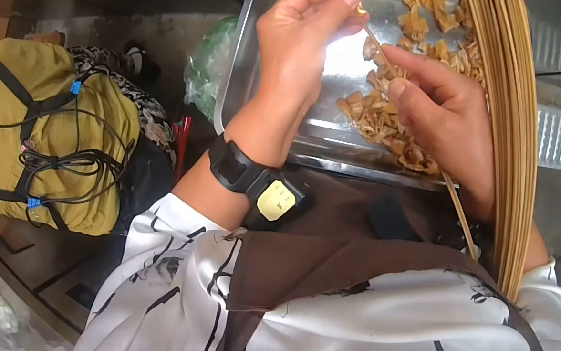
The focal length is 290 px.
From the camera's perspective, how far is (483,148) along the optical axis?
0.18 metres

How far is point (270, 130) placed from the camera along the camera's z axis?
0.24 m

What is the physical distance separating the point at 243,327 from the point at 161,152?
567mm

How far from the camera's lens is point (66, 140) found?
1.470ft

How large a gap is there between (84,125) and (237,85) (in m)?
0.37

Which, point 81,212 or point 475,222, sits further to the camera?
point 81,212

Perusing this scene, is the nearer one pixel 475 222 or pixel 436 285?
pixel 436 285

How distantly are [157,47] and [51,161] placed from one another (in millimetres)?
790

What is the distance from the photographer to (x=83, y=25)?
105.7 centimetres

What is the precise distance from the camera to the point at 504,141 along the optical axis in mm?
170

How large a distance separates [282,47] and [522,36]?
192 millimetres

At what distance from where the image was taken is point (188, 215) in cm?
27.4

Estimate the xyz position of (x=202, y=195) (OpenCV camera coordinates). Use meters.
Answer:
(-0.074, 0.020, 0.272)

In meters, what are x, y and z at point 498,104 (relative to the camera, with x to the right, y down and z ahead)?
(0.158, -0.047, 0.166)

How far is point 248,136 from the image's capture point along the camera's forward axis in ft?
0.80

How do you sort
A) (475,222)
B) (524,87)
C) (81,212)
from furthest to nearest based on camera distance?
(81,212)
(475,222)
(524,87)

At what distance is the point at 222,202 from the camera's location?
270mm

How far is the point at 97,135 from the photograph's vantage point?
502 millimetres

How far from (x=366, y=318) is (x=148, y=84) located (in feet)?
3.49

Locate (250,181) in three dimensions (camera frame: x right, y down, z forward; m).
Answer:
(-0.027, 0.006, 0.268)

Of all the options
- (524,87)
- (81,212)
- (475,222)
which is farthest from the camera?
(81,212)

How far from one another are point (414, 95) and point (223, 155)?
163mm
